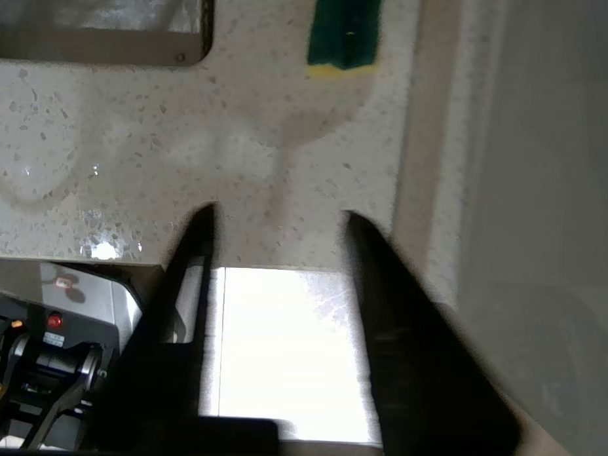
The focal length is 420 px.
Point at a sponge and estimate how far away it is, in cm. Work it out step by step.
Position in the image: (347, 18)
Edge pixels: (310, 38), (378, 38)
Apparent size = 378 - 310 = 68 px
Actual size ≈ 3.3 cm
Distance from the camera = focal length * actual size / apparent size = 420 * 3.3 / 68 = 20.4 cm
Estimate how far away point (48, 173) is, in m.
0.224
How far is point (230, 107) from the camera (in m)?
0.223
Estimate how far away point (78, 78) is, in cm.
21.7
